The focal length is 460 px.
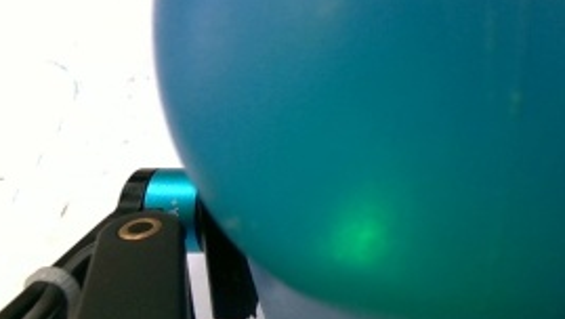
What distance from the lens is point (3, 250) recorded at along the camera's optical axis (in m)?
0.210

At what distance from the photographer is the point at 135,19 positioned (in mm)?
288

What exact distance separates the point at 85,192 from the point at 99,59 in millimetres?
87

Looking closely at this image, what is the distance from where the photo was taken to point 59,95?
258mm

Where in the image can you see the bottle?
[469,97]

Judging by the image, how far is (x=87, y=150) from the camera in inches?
9.30

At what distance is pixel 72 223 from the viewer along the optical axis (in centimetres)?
21.4

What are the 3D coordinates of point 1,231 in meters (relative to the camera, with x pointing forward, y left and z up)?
(0.215, 0.119, -0.031)

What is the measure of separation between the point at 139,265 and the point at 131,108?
0.189 meters

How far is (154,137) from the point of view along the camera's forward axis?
0.237 meters

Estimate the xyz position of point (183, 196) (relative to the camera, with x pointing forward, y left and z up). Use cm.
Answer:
(9.9, 2.0, -0.8)

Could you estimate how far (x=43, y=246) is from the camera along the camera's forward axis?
209mm

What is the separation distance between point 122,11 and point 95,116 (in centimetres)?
8.3

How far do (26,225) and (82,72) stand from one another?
92 millimetres

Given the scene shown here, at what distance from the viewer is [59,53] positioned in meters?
0.276
